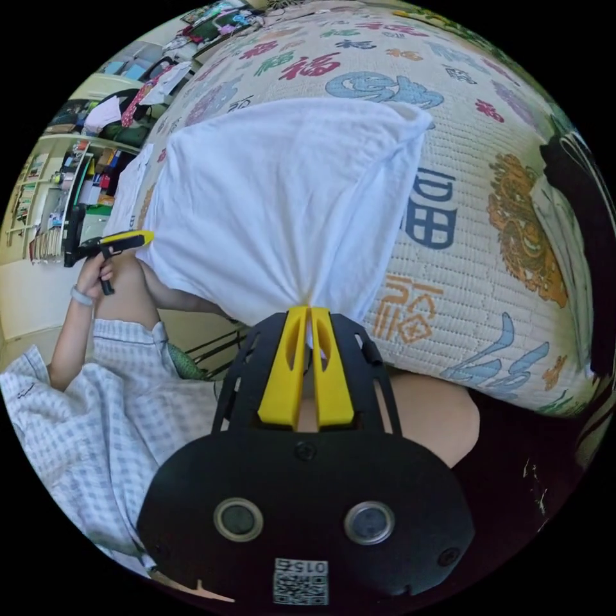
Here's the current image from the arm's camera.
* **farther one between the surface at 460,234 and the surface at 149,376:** The surface at 149,376
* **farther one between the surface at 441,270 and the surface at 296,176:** The surface at 296,176
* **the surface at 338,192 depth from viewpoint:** 15.2 centimetres
